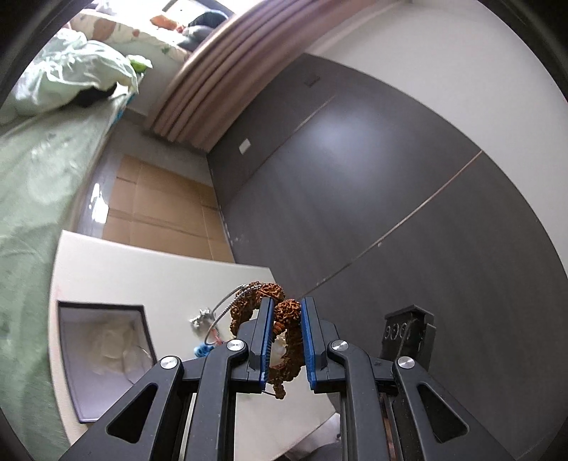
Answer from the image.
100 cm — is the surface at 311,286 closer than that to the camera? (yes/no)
yes
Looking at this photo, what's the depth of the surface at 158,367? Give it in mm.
about 61 mm
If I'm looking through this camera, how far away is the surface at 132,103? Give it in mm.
about 971 mm
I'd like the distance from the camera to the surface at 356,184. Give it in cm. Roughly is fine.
about 77 cm
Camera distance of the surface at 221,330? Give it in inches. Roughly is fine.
about 12 in
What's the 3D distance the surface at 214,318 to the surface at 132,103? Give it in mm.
about 1578 mm
